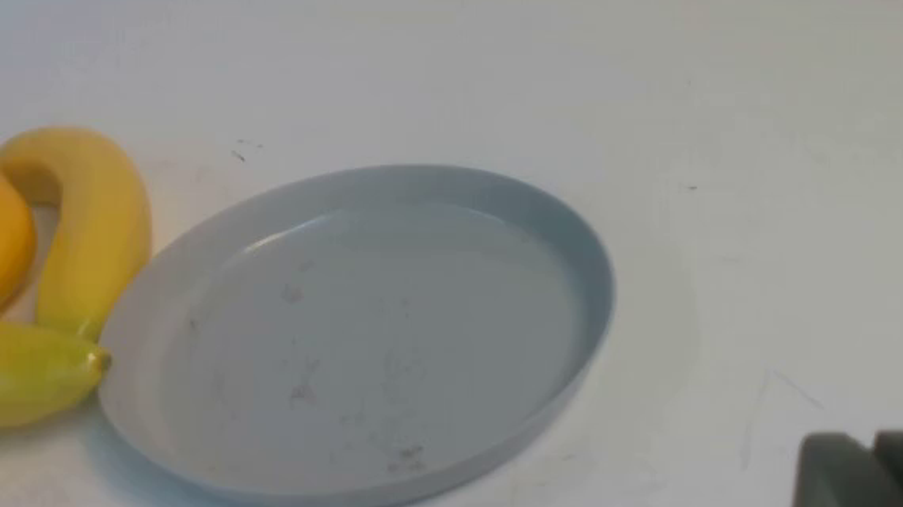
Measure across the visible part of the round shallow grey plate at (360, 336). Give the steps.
True size ≈ 18.7 cm
Edges: (100, 391), (613, 289)
Size in pixels = sqrt((613 - 100)^2 + (391 - 289)^2) = 523 px
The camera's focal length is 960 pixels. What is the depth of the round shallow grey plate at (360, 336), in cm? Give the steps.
Distance = focal length * true size / size in pixels = 960 * 18.7 / 523 = 34.3 cm
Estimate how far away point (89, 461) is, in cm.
33.1
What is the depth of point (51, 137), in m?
0.439
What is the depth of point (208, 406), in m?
0.342
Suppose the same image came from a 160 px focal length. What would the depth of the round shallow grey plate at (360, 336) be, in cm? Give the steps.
Distance = focal length * true size / size in pixels = 160 * 18.7 / 523 = 5.7 cm
